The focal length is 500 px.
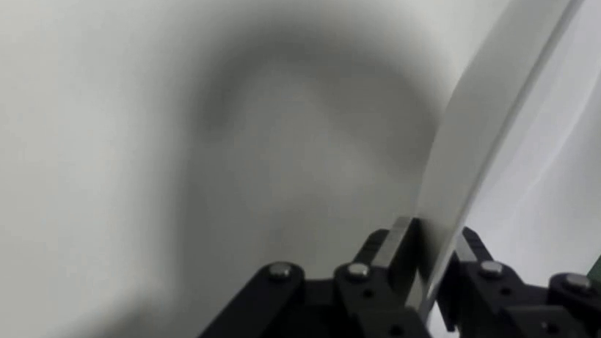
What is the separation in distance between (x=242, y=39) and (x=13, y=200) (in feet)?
0.255

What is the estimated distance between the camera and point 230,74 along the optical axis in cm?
15.4

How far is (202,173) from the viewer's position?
15.1cm

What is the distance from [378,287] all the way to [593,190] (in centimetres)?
16.5

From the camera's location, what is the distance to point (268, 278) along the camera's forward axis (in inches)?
4.95

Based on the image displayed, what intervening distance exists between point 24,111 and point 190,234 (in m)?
0.057

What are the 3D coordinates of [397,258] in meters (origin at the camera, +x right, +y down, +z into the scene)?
(0.028, 0.026, 0.141)

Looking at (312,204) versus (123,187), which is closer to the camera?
(123,187)

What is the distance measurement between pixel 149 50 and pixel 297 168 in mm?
70

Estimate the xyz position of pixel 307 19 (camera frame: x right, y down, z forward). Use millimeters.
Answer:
(2, -52, 176)

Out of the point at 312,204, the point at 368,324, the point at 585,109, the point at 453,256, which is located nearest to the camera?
the point at 368,324

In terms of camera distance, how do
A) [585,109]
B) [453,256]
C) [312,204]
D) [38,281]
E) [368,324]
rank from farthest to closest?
[585,109] → [312,204] → [453,256] → [38,281] → [368,324]

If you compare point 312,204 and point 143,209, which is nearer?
point 143,209

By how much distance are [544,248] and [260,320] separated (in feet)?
0.593

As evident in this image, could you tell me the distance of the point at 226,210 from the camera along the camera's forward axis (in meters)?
0.160

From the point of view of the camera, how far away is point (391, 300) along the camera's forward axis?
0.371ft

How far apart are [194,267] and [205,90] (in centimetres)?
5.3

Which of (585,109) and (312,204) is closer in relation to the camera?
(312,204)

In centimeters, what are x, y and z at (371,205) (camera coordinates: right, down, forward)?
(3.2, 1.7, 22.4)

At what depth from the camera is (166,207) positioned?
14.3 cm

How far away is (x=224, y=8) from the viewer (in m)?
0.148

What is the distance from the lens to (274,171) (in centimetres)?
17.4

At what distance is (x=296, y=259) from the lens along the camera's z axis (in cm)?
19.1
